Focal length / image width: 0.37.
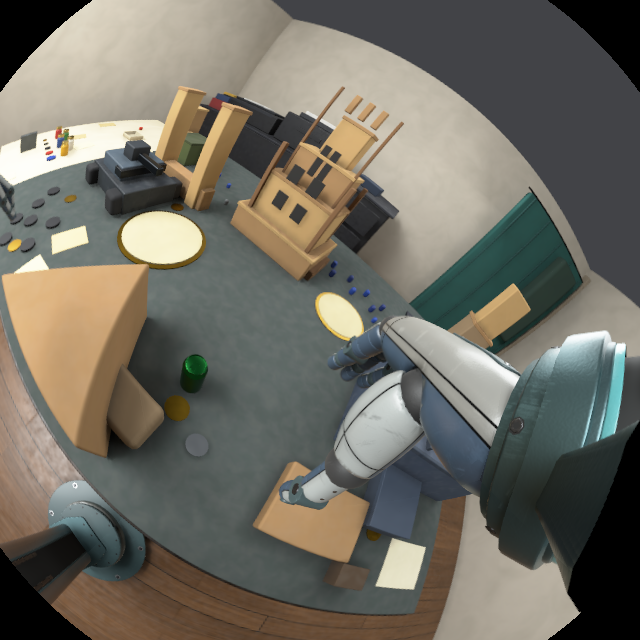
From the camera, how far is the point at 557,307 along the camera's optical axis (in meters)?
2.234

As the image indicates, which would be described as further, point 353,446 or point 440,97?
point 440,97

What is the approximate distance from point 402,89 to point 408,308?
2.992m

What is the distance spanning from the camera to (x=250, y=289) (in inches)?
35.80

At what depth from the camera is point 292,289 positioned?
3.475 feet

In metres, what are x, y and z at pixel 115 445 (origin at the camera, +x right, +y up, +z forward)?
(-0.478, -0.294, 0.349)

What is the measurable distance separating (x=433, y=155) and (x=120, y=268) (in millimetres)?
3392

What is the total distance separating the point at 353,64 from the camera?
6.170ft

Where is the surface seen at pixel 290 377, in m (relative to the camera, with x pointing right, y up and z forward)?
(-0.099, -0.194, 0.777)

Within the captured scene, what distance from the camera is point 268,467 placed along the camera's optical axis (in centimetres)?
54.8

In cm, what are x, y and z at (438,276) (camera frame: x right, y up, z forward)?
(174.2, 63.9, 314.2)

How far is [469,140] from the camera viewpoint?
1989 millimetres

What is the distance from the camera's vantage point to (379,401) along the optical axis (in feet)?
0.256

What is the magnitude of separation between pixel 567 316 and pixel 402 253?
278.3 centimetres

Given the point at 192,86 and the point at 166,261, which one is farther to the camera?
the point at 192,86

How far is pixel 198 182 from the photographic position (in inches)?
34.83

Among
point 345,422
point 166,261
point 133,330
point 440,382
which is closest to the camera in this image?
point 440,382

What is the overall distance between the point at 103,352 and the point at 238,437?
405mm

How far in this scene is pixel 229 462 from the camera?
19.71 inches

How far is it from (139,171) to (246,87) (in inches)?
146.47

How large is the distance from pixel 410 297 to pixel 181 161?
338.3 centimetres

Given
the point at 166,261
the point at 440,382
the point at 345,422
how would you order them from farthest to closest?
the point at 166,261, the point at 345,422, the point at 440,382

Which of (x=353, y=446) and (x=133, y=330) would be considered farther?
(x=133, y=330)
